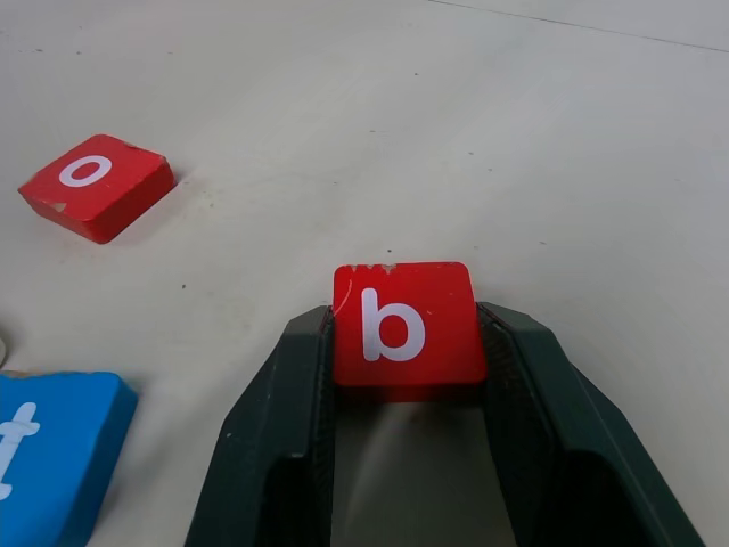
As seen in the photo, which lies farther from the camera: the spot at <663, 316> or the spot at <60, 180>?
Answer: The spot at <60, 180>.
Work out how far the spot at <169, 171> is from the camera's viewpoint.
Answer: 5.4 in.
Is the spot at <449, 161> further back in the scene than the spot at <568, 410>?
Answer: Yes.
